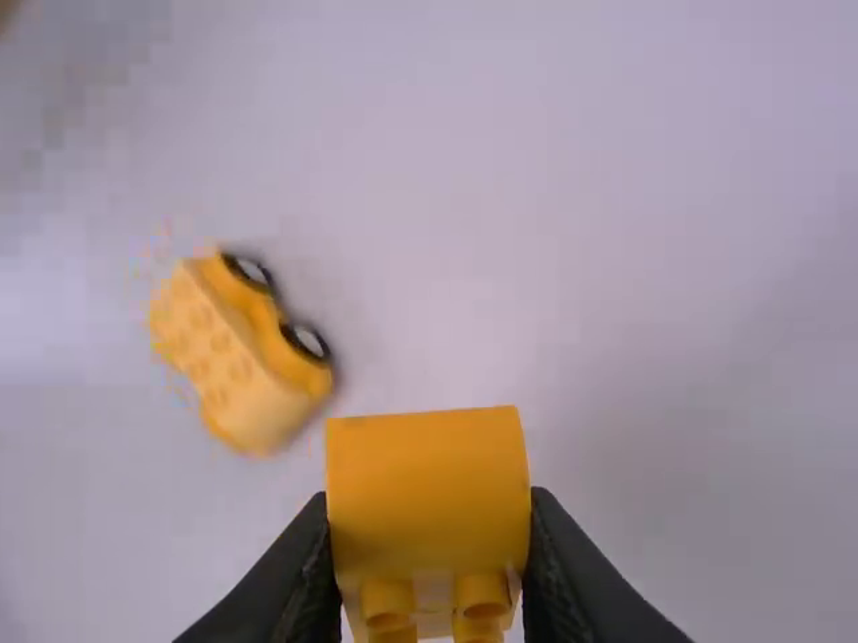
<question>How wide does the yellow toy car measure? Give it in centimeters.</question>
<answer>Around 5 cm</answer>
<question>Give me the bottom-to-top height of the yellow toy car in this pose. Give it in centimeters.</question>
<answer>Around 4 cm</answer>
